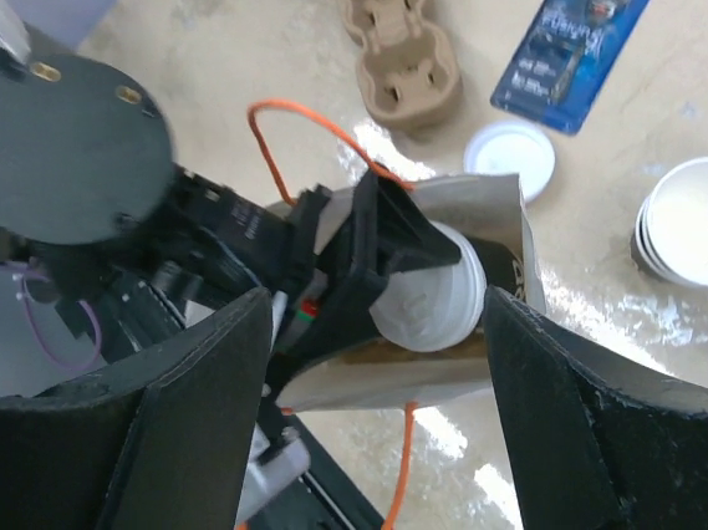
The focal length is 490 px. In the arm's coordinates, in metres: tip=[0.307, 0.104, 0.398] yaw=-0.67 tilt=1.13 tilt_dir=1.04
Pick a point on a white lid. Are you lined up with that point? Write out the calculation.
White lid: pixel (508, 147)
Spot straight below the gripper: (453, 325)
Error right in the image ≈ 0.034 m
Error up in the image ≈ 0.199 m
Image right, in the arm's axes = (cos(yaw), sin(yaw)) = (cos(-0.67), sin(-0.67)) = (0.784, -0.621)
Image up, in the arm's axes = (-sin(yaw), cos(yaw)) = (0.621, 0.784)
Move = error right × image right + error up × image up = 0.034 × (0.784, -0.621) + 0.199 × (0.621, 0.784) = (0.150, 0.135) m
Goal = tip + move = (0.307, 0.104) + (0.150, 0.135) = (0.457, 0.239) m
Distance to move = √(0.150² + 0.135²) = 0.202 m
Lined up (within 0.02 m)? 0.202 ≥ 0.02, so no
